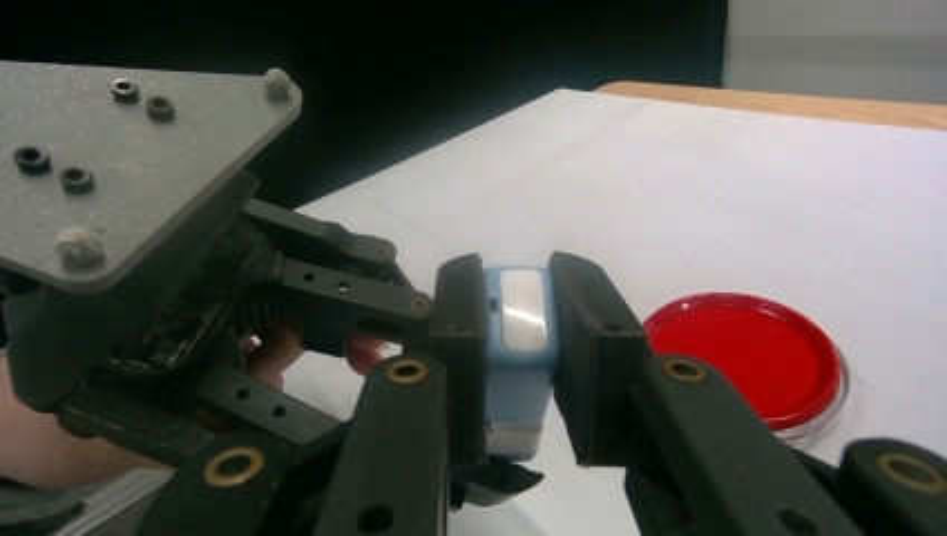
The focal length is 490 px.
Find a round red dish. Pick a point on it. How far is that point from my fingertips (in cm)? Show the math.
Where the fingertips would meet: at (510, 295), depth ≈ 11.2 cm
Round red dish: at (740, 331), depth ≈ 21.2 cm
Ahead = object depth − fingertip depth = 21.2 − 11.2 = 10.0 cm
Right of the fingertips ≈ 10.9 cm
Down from the fingertips ≈ 2.2 cm
Distance = √(ahead² + right² + down²) = √(10.0² + 10.9² + 2.2²) = 15.0 cm
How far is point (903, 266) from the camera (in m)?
0.238
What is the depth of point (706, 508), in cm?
5.0
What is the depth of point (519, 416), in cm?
9.7
